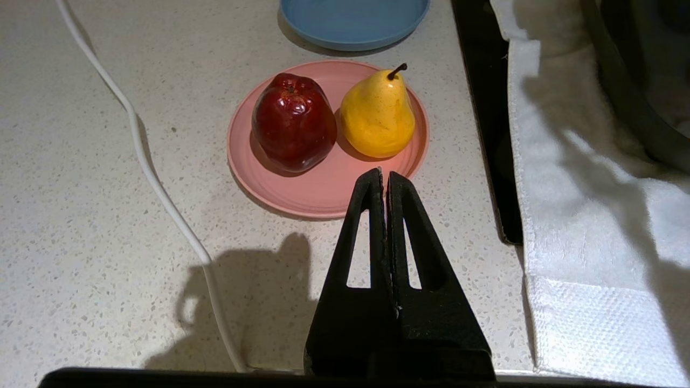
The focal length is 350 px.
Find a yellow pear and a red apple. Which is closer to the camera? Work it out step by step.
Yellow pear: pixel (377, 116), depth ≈ 31.3 cm
Red apple: pixel (293, 119), depth ≈ 28.0 cm
Comparison: 28.0 < 31.3
Closer to the camera: red apple
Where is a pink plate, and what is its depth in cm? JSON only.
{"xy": [310, 195], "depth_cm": 32.9}
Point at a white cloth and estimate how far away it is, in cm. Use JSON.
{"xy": [605, 200], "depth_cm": 30.4}
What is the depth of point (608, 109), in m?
0.353
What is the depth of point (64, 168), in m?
0.359
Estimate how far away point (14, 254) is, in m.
0.314
